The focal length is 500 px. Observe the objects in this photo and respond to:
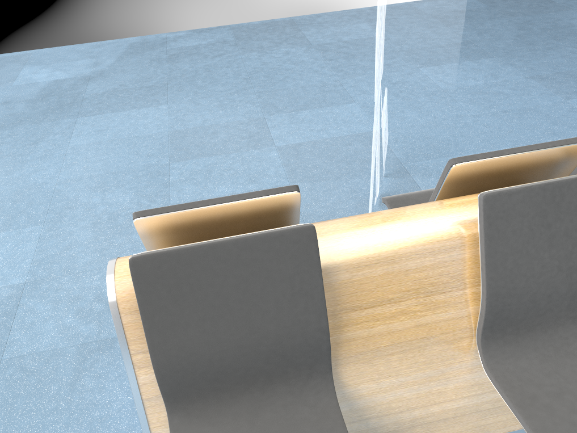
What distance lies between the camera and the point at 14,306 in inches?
95.8

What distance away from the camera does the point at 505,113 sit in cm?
367

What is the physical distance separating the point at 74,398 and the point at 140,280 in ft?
3.33

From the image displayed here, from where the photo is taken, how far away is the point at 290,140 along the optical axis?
3.57 metres

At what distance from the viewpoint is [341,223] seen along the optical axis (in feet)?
4.92

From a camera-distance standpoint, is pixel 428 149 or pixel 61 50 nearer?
pixel 428 149

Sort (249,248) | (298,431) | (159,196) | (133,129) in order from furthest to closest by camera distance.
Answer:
(133,129) → (159,196) → (298,431) → (249,248)

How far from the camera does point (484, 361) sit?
5.08 feet

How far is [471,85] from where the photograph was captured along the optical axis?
410cm

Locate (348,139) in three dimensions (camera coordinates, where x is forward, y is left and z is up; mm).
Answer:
(3526, -421, 541)

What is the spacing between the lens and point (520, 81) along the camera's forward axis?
4104 millimetres

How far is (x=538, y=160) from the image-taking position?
1.62m

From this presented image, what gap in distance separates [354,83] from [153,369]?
345 centimetres

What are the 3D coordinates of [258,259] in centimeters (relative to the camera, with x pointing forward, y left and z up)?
(133, 8, -11)

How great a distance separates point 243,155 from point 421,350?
218cm

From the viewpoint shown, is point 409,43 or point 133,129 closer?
point 133,129

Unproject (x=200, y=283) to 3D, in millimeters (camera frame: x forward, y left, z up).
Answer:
(1318, 230, -175)

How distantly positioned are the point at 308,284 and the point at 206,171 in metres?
2.09

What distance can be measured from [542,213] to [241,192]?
76.5 inches

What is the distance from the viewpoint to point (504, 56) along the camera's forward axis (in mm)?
4558

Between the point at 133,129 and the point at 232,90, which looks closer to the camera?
the point at 133,129

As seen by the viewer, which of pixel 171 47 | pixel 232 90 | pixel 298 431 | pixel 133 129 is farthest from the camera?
pixel 171 47

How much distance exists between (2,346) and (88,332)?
0.38 m
